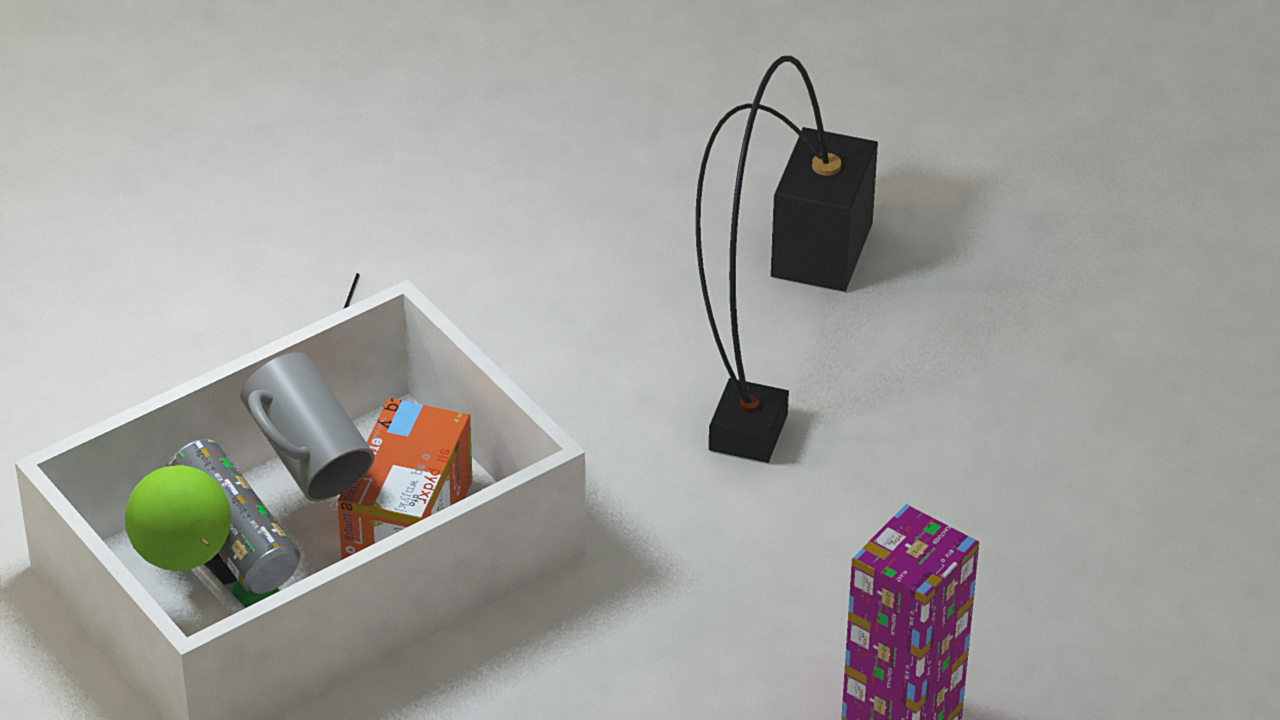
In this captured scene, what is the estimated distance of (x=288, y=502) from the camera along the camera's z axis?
10.106 ft

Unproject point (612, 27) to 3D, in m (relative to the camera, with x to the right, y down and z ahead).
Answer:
(-0.027, -0.325, 3.569)

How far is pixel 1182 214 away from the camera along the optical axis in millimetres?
3367

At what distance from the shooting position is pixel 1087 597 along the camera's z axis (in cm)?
300.9

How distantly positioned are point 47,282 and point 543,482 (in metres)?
0.592

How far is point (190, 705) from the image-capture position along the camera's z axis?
9.302ft

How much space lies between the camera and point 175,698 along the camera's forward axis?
9.351 feet

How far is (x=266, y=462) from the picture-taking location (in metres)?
3.115

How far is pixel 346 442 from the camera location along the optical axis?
2.930 meters

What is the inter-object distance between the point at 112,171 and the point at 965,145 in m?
0.799

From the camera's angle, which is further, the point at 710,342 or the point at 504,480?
the point at 710,342

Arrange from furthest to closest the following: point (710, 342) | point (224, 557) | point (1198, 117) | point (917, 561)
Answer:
1. point (1198, 117)
2. point (710, 342)
3. point (224, 557)
4. point (917, 561)

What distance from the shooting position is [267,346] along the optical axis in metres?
3.050

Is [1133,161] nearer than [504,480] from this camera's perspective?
No

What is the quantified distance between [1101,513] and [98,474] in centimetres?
83.9

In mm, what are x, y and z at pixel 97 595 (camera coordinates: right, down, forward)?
(-432, 188, 2909)

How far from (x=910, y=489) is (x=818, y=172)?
12.68 inches
